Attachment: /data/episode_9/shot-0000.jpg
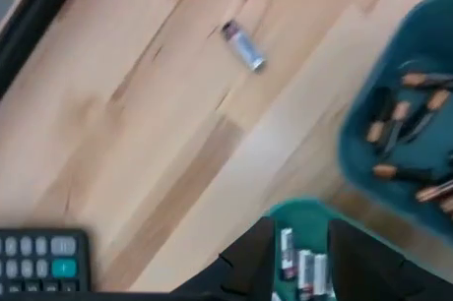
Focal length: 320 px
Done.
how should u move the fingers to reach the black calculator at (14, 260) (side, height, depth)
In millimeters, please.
left by 260, then down by 121, then forward by 162

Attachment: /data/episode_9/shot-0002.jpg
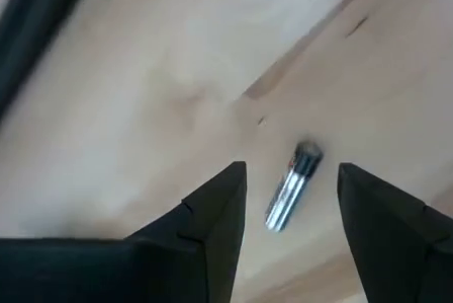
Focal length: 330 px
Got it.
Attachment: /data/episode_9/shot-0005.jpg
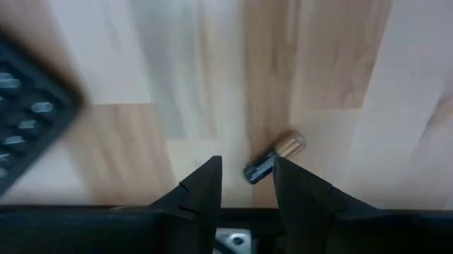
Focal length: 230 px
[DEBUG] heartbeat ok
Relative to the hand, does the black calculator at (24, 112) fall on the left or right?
left

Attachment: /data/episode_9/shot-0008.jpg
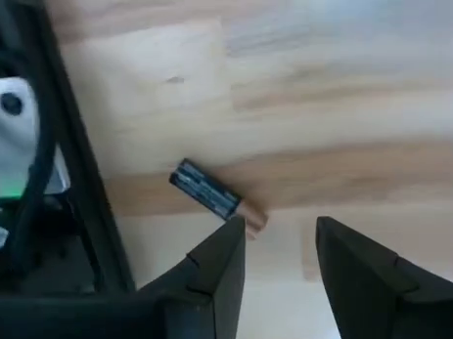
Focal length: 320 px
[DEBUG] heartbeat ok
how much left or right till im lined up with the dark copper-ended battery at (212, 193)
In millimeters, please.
left by 28

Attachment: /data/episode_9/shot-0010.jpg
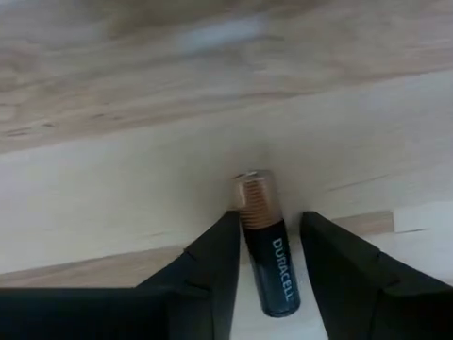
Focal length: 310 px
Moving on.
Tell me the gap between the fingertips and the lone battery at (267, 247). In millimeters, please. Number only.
18

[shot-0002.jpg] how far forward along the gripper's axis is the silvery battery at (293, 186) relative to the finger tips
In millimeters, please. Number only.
54

